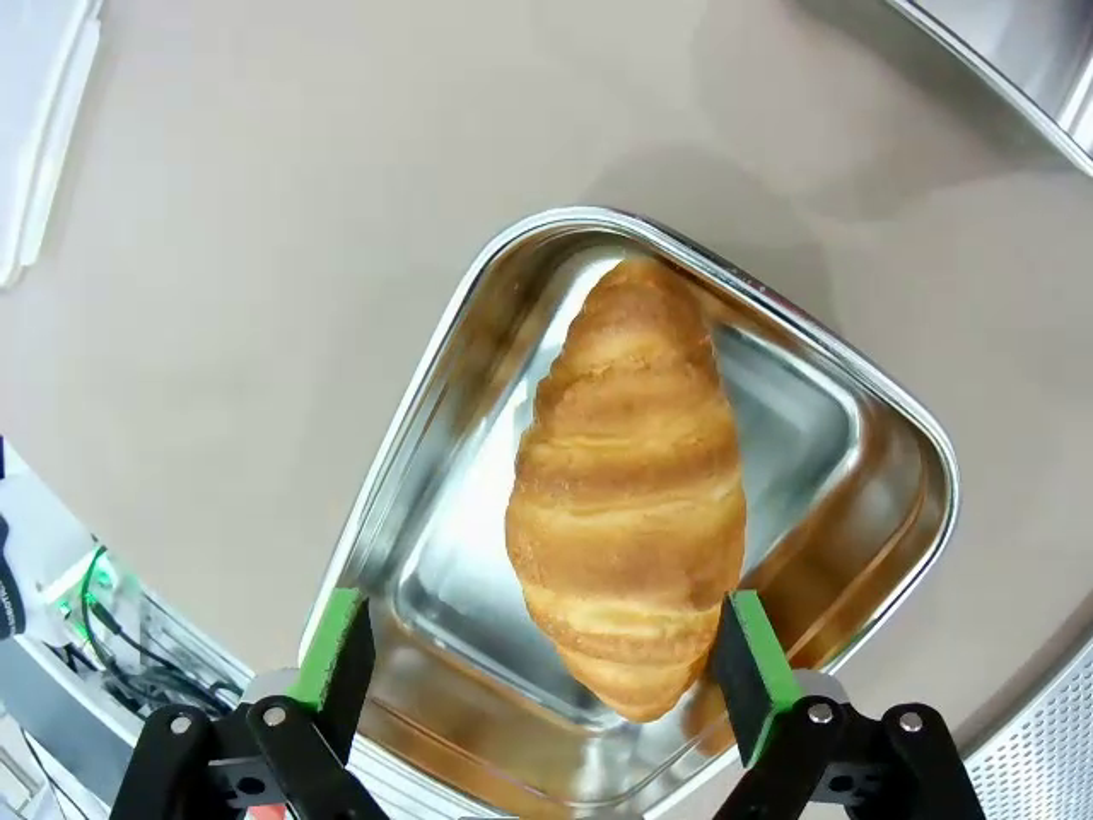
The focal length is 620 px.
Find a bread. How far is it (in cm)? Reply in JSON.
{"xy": [624, 520], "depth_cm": 14.9}
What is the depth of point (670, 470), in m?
0.147
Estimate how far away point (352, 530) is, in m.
0.156
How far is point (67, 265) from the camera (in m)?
0.220
